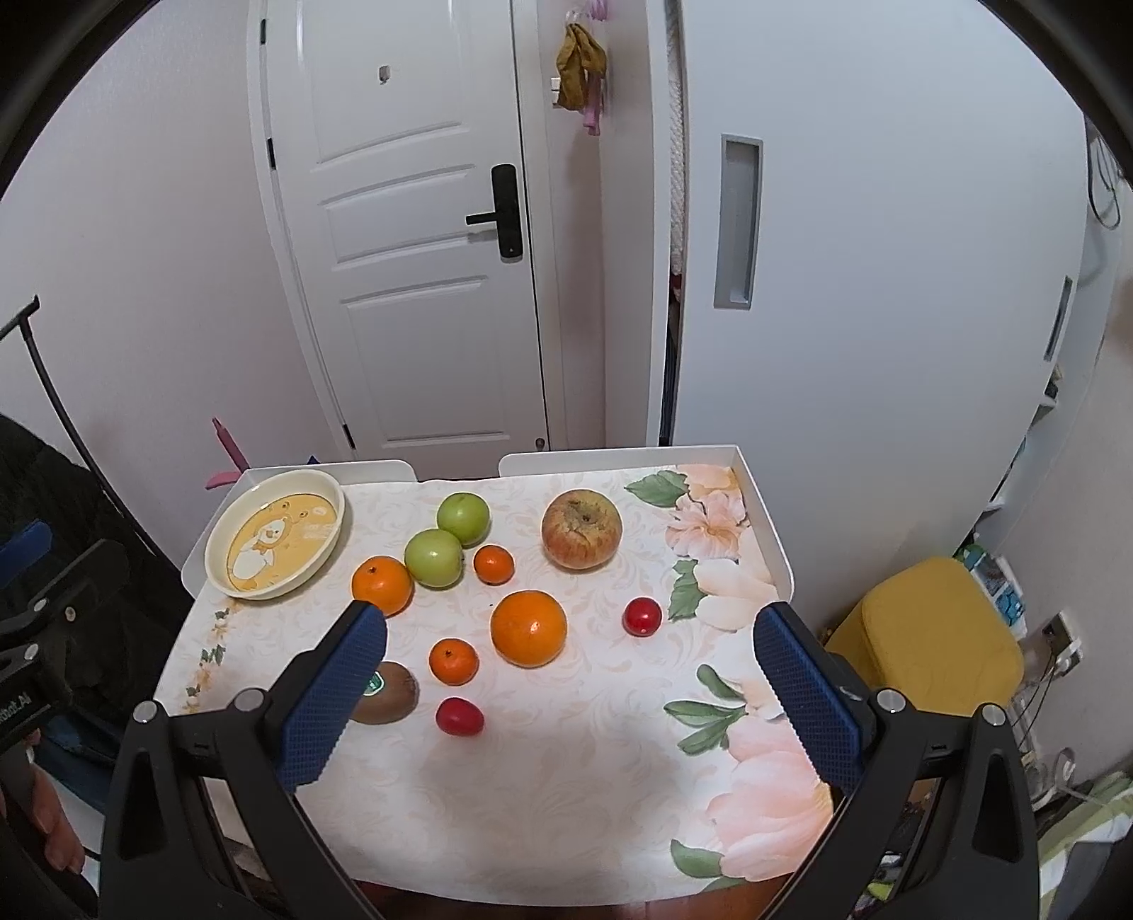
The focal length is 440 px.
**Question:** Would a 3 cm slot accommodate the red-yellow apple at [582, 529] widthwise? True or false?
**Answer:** false

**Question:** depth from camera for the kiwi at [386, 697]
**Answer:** The kiwi at [386, 697] appears at a camera distance of 26.8 cm.

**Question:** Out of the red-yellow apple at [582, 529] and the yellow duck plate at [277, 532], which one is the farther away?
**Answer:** In terms of distance to the camera, between the red-yellow apple at [582, 529] and the yellow duck plate at [277, 532] the larger belongs to the yellow duck plate.

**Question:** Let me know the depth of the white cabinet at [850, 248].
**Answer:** The depth of the white cabinet at [850, 248] is 36.7 cm.

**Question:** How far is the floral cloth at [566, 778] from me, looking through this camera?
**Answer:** The camera sees the floral cloth at [566, 778] at a depth of 25.0 cm.

